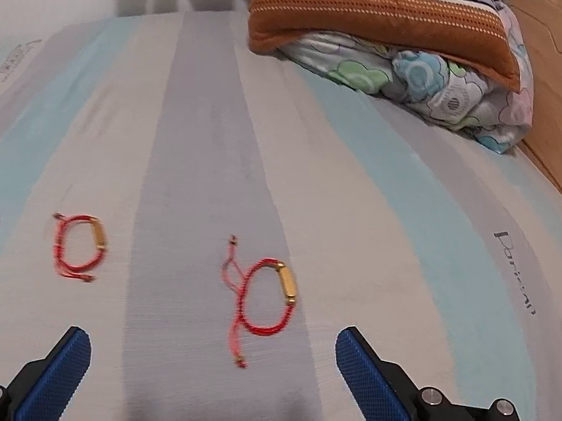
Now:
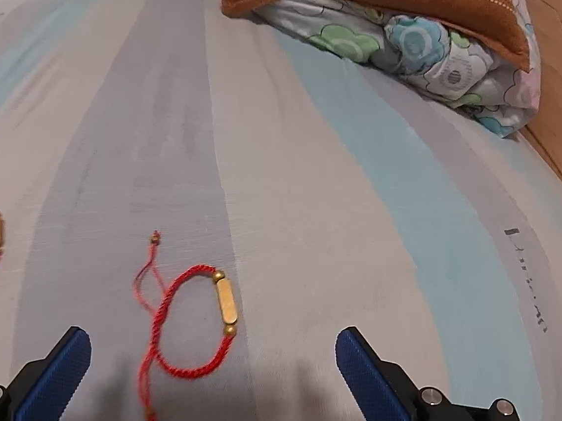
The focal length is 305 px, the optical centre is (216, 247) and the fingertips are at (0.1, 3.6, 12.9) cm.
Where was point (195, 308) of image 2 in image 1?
[265, 288]
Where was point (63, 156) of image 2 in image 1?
[144, 177]
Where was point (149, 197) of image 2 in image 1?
[222, 211]
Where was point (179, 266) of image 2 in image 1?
[252, 259]
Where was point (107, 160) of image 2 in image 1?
[183, 181]
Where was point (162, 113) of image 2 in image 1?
[220, 146]
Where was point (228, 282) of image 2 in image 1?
[288, 269]
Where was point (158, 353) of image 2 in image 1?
[243, 318]
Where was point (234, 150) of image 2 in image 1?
[280, 176]
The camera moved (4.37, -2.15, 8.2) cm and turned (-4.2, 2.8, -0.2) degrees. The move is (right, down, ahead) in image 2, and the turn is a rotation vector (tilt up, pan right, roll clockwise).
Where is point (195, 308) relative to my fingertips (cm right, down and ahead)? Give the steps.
Same point in image 1: (265, 288)
Lens distortion: small
With the camera's turn undone = (265, 288) rotated by (4.2, -2.8, 0.2) degrees = (249, 265)
Disparity in x = 249 - 195 = 54 px
Pixels from centre = 249 - 216 = 33 px
Depth = (focal length * move right - pixels from centre * move ahead) / disparity = (305 * 4.37 - 33 * 8.2) / 54 = (1332.85 - 270.6) / 54 = 1062.25 / 54 = 19.7 cm
Right of the camera = (x - centre x) * depth / focal length = (195 - 216) * 19.7 / 305 = -1.4 cm
Down from the camera = (y - centre y) * depth / focal length = (308 - 247) * 19.7 / 305 = 3.9 cm
Offset = (right, down, depth) - fingertips = (-1.4, 3.9, 19.7) - (0.1, 3.6, 12.9) = (-1.5, 0.3, 6.8) cm
Between the fingers? no
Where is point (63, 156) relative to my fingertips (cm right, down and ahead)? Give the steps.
Same point in image 1: (144, 177)
Lens distortion: too large to triangulate
Depth by eye: about 25.5 cm
Right of the camera: about -14.6 cm
Down from the camera: about -8.6 cm
Offset = (right, down, depth) - fingertips = (-14.6, -8.6, 25.5) - (0.1, 3.6, 12.9) = (-14.7, -12.2, 12.6) cm
Between the fingers? no
